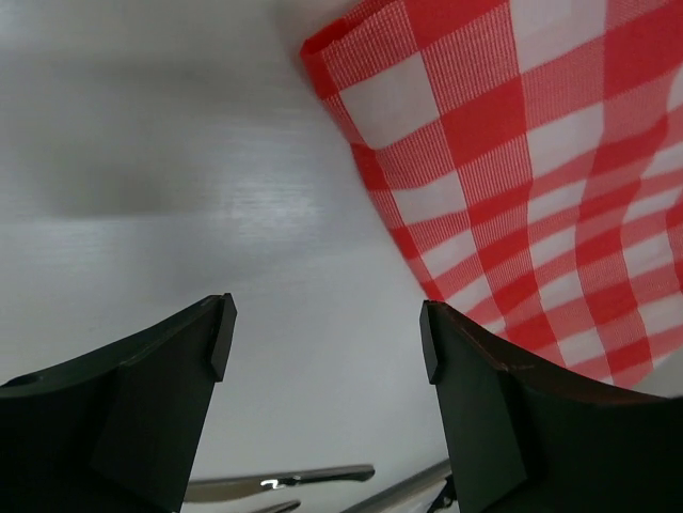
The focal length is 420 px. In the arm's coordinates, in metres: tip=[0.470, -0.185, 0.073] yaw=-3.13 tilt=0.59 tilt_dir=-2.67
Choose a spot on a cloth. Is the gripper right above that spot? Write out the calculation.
Cloth: pixel (537, 214)
Where the gripper would land: (270, 240)
Offset right in the image ≈ 0.151 m
Offset up in the image ≈ -0.018 m, after correcting for the viewing angle (in raw pixels, the point is above the landing spot)
Image right, in the arm's axes = (cos(yaw), sin(yaw)) = (cos(-3.13), sin(-3.13)) = (-1.000, -0.012)
Image up, in the arm's axes = (-sin(yaw), cos(yaw)) = (0.012, -1.000)
Move = offset right × image right + offset up × image up = 0.151 × (-1.000, -0.012) + (-0.018) × (0.012, -1.000) = (-0.151, 0.016) m
Target = tip + move = (0.470, -0.185) + (-0.151, 0.016) = (0.319, -0.169) m
Distance to move = √((-0.151)² + 0.016²) = 0.152 m
Lined up (within 0.02 m)? 0.152 ≥ 0.02, so no
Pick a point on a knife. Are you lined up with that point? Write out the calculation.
Knife: pixel (215, 491)
Where the gripper would land: (270, 240)
Offset right in the image ≈ -0.056 m
Offset up in the image ≈ -0.197 m
Image right, in the arm's axes = (cos(yaw), sin(yaw)) = (cos(-3.13), sin(-3.13)) = (-1.000, -0.012)
Image up, in the arm's axes = (-sin(yaw), cos(yaw)) = (0.012, -1.000)
Move = offset right × image right + offset up × image up = -0.056 × (-1.000, -0.012) + (-0.197) × (0.012, -1.000) = (0.054, 0.198) m
Target = tip + move = (0.470, -0.185) + (0.054, 0.198) = (0.524, 0.013) m
Distance to move = √(0.054² + 0.198²) = 0.205 m
Lined up (within 0.02 m)? 0.205 ≥ 0.02, so no
